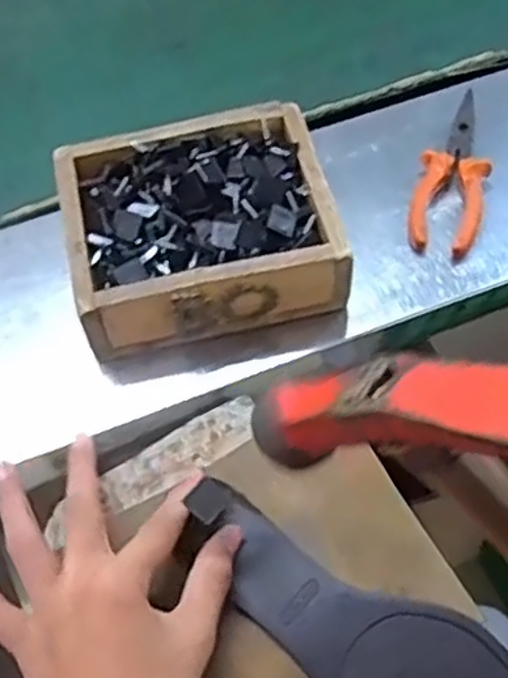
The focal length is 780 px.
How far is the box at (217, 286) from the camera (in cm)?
55.1
